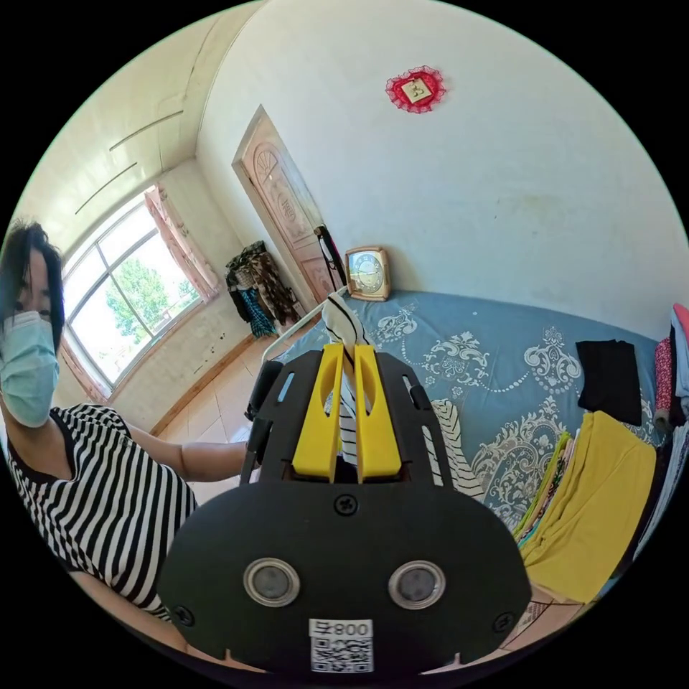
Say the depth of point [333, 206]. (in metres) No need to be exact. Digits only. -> 1.3
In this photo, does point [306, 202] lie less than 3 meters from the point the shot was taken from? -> yes
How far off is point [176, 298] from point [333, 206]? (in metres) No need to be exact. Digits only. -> 3.1
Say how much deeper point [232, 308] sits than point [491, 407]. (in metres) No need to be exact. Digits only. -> 2.6
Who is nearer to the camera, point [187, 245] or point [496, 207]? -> point [496, 207]
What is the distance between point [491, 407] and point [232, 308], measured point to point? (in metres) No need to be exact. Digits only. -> 3.8
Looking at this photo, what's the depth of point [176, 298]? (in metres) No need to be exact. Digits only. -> 2.7
